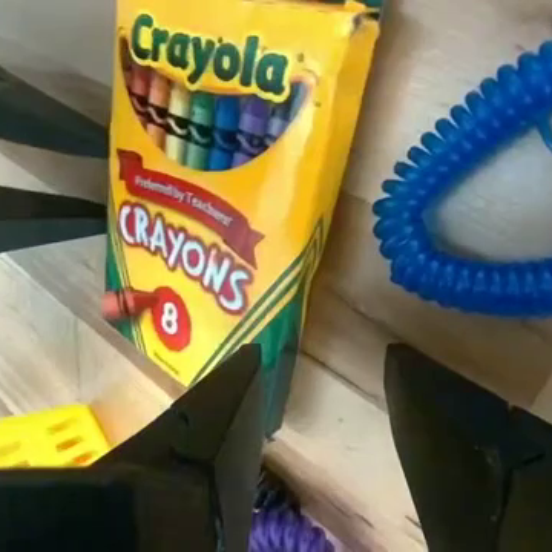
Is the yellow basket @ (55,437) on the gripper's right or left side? left
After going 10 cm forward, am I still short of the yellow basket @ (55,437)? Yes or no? no
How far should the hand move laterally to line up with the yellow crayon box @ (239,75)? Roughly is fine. left by 2 cm
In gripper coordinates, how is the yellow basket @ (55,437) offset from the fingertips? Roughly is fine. left by 9 cm / down by 6 cm / forward by 5 cm
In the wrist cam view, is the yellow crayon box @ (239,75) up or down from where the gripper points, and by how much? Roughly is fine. up by 6 cm
